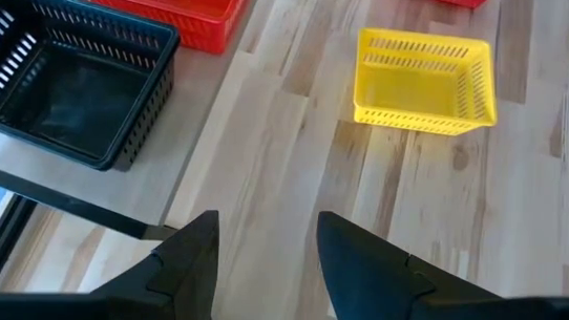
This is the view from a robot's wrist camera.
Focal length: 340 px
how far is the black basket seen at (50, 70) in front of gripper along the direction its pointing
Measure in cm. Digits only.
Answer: 21.1
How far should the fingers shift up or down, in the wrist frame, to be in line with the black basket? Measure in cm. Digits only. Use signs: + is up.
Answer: 3.5
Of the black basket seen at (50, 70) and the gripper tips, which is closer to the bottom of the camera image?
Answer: the gripper tips
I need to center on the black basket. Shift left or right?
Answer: left
